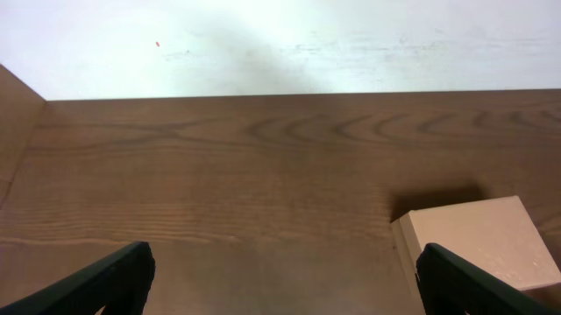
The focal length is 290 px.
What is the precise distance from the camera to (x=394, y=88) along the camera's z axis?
27.59 inches

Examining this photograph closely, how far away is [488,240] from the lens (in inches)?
17.70

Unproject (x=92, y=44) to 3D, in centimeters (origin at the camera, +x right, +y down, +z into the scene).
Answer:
(-38.5, -23.1, 56.9)

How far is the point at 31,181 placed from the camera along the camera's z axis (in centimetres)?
63.5

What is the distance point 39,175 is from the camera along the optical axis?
0.64m

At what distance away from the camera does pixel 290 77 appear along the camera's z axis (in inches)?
26.05

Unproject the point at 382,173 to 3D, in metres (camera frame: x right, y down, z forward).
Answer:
(0.216, 0.034, 0.616)

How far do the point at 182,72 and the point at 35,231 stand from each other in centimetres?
45.4

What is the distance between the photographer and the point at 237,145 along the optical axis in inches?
25.94

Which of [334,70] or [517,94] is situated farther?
[517,94]

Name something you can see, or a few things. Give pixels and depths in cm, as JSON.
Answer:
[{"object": "white wall", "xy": [280, 44], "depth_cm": 57.3}]

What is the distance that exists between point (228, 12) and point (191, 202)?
14.95 inches

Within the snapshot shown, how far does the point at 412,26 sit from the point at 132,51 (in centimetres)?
56.1

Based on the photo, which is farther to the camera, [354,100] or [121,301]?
[354,100]

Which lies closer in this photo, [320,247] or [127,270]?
[127,270]

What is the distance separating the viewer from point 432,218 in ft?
1.54

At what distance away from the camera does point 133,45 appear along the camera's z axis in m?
0.57

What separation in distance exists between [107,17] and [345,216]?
1.933ft
